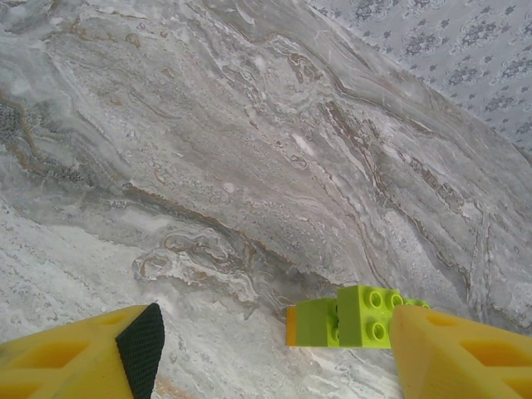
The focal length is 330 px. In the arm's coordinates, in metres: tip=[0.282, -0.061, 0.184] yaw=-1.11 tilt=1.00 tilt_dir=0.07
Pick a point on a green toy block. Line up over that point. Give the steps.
Green toy block: at (359, 313)
Spot straight below the gripper: (151, 342)
Error right in the picture ≈ 0.079 m
Error up in the picture ≈ 0.011 m
Picture right, in the arm's axes = (cos(yaw), sin(yaw)) = (cos(-1.11), sin(-1.11)) = (0.445, -0.896)
Picture up, in the arm's axes = (-sin(yaw), cos(yaw)) = (0.896, 0.445)
Move = error right * picture right + error up * picture up = 0.079 * (0.445, -0.896) + 0.011 * (0.896, 0.445) = (0.045, -0.066) m
New position = tip + move = (0.282, -0.061) + (0.045, -0.066) = (0.327, -0.127) m
Length of the move = sqrt(0.045^2 + (-0.066)^2) = 0.080 m
Lined up before moving (within 0.02 m)? 0.080 >= 0.02, so no
